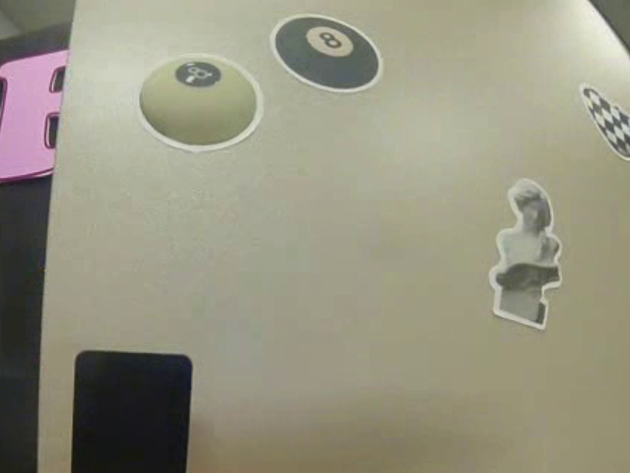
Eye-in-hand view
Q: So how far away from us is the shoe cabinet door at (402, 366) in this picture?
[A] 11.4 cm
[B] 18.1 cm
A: B
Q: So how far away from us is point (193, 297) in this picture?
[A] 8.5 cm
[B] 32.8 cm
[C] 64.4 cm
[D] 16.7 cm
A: D
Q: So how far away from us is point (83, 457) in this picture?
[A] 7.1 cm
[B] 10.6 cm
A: B
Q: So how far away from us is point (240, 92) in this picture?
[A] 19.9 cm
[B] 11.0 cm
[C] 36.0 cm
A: A
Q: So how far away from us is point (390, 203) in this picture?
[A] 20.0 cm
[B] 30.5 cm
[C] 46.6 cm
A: A
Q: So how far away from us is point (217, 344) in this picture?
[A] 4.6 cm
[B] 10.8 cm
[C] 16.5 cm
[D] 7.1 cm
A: C
